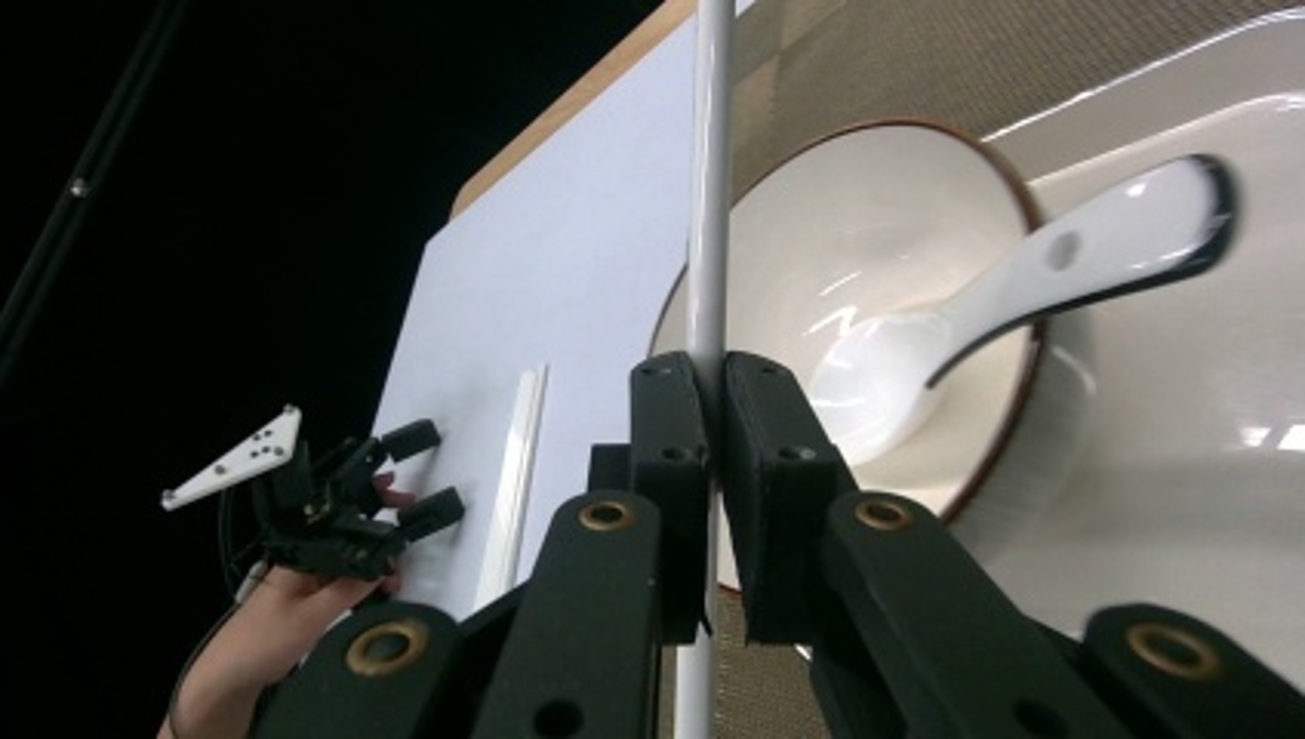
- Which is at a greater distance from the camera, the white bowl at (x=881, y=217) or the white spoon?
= white bowl
